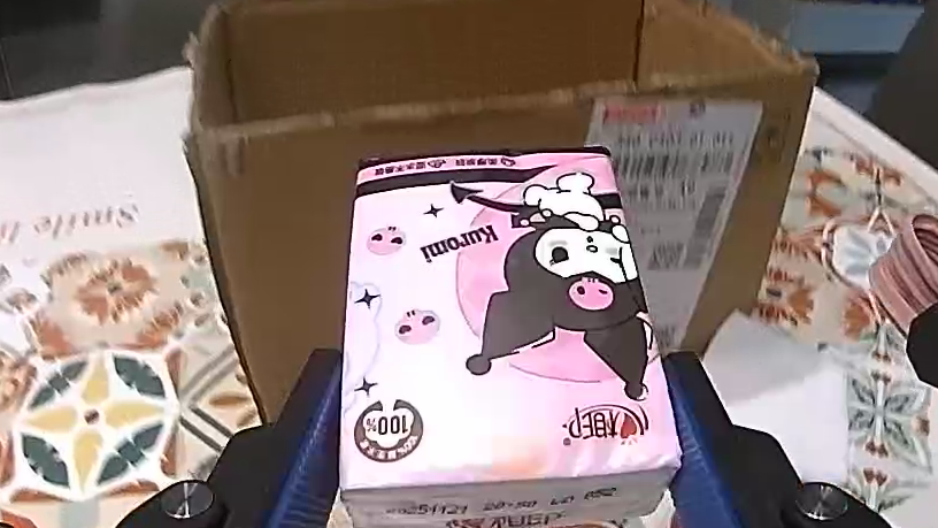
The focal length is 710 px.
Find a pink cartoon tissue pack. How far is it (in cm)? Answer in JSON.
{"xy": [507, 399], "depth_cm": 10.1}
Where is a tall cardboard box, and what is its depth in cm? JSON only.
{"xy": [309, 83], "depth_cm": 34.2}
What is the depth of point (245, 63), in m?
0.326
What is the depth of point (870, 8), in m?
2.279
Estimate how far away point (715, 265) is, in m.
0.293
